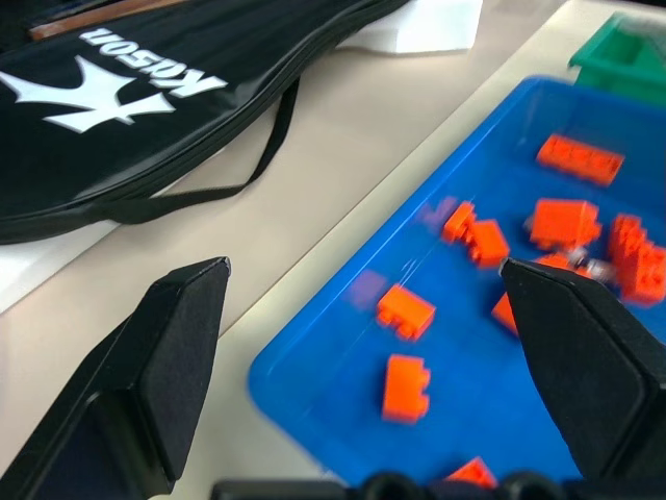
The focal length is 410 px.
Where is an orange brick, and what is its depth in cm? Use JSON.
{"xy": [403, 309], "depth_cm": 23.5}
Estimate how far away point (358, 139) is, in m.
0.377
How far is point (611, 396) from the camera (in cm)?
6.2
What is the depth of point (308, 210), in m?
0.315
